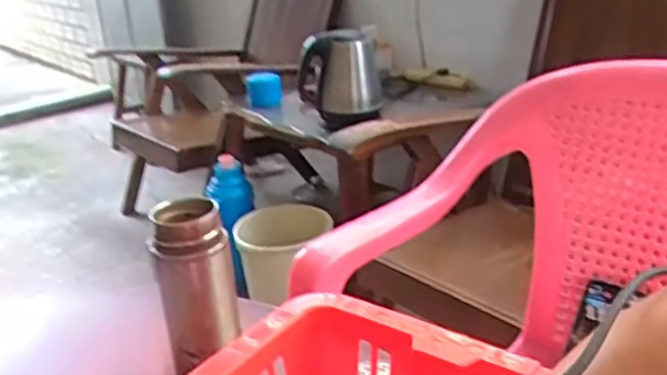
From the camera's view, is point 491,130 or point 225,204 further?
point 225,204

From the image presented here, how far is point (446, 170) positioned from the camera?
33.46 inches

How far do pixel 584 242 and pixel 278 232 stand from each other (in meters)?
0.707

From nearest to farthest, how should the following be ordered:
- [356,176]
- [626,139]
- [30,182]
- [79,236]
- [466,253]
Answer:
[626,139]
[466,253]
[356,176]
[79,236]
[30,182]

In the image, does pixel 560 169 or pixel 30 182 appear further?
pixel 30 182

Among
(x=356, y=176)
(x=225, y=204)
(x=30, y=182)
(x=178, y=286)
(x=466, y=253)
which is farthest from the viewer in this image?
(x=30, y=182)

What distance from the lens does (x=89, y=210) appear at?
6.708ft

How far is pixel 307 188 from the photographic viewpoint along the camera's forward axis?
176.4 cm

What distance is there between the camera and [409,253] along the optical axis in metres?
1.190

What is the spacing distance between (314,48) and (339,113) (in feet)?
0.477

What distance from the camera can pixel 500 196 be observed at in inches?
55.34

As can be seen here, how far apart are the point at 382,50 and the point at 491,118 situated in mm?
746

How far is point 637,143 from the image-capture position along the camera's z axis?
0.783 meters

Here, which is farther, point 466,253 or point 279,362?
point 466,253

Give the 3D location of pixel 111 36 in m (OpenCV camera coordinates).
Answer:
(-0.886, -0.603, 2.692)

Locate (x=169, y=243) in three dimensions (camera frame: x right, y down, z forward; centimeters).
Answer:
(-13.1, 4.5, 53.7)

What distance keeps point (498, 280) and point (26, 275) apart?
3.733ft

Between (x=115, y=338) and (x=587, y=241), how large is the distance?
0.561 meters

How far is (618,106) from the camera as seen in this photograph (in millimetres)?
797

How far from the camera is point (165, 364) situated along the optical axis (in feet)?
2.069

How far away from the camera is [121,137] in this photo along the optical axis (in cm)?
195.5

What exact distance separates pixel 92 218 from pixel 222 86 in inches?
25.91

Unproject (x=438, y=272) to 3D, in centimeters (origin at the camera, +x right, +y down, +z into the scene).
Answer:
(18.1, 14.6, 115.7)
